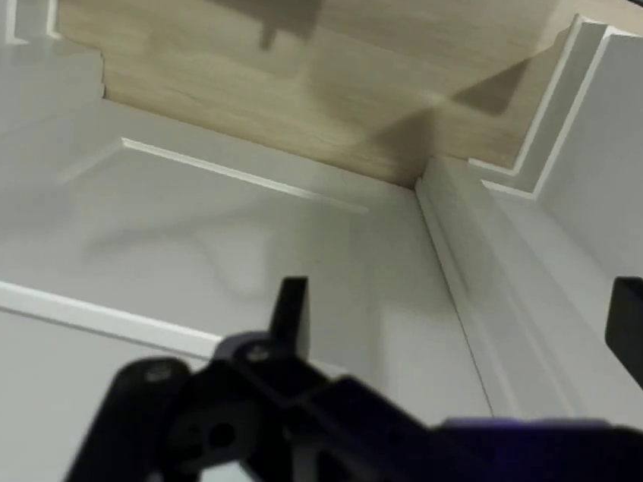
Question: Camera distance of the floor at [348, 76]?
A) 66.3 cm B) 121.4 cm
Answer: B

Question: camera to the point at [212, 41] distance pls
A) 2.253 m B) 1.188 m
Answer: B

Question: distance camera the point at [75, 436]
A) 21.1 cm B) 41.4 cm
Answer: B

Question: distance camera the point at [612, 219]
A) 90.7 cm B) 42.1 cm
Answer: A

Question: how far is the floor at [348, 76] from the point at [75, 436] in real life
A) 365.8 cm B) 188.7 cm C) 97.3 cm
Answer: C

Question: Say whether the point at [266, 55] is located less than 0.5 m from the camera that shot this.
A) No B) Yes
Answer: A

